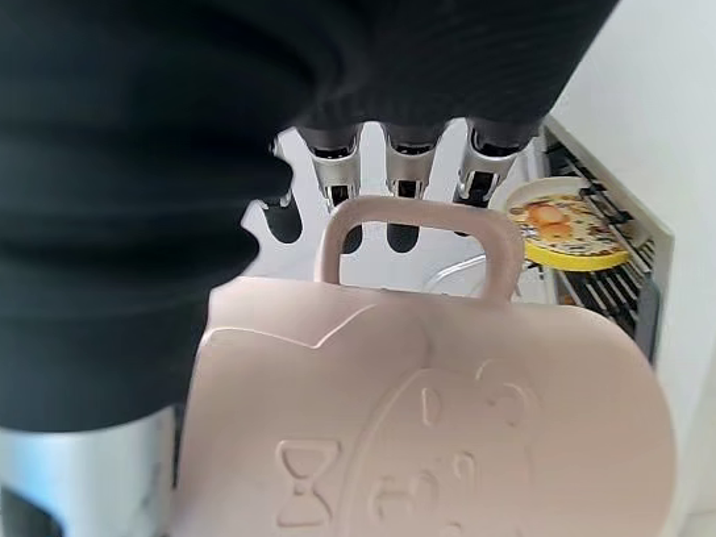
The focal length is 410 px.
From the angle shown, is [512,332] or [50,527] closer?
[50,527]

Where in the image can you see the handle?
(423,213)

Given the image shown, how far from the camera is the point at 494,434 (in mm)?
109

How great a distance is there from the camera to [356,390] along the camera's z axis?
0.106 meters

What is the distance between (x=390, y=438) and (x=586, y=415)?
2.31 inches

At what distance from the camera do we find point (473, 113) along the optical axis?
0.296ft

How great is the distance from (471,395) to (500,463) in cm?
2.0

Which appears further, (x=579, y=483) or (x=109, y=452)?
(x=579, y=483)

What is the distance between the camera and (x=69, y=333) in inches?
2.11

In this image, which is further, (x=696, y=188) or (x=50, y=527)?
(x=696, y=188)

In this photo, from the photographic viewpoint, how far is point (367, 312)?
118mm

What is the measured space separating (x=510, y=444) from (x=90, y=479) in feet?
0.317

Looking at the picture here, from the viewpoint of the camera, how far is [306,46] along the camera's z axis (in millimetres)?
59

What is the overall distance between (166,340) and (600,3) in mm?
81

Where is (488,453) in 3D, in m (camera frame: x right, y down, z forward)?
(0.035, 0.050, 0.107)

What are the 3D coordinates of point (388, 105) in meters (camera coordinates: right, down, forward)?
(0.006, -0.032, 0.086)

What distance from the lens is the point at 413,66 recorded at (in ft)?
0.240

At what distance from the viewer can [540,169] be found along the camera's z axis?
711 millimetres
